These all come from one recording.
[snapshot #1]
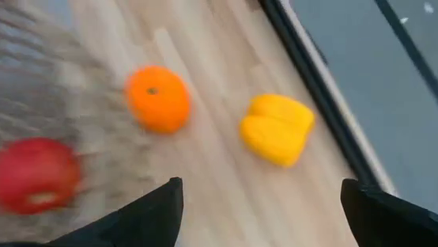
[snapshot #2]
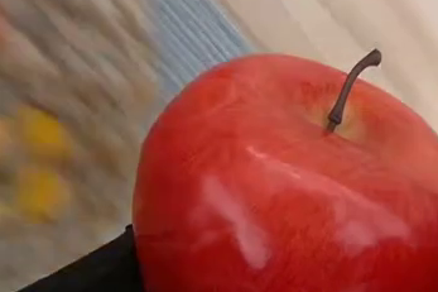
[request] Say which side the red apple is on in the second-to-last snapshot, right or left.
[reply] left
